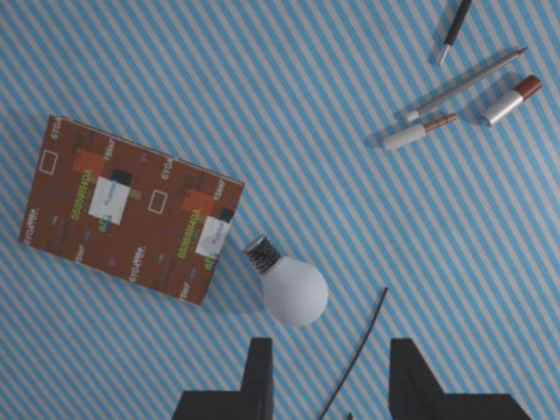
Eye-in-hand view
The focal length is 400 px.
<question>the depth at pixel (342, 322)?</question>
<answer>Estimated at 382 mm.</answer>
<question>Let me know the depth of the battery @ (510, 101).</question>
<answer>328 mm.</answer>
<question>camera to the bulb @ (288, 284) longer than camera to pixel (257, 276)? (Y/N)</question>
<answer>N.</answer>
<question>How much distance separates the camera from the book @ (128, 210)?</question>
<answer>The depth is 346 mm.</answer>
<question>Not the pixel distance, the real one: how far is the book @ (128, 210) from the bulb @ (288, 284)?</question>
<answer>~154 mm</answer>
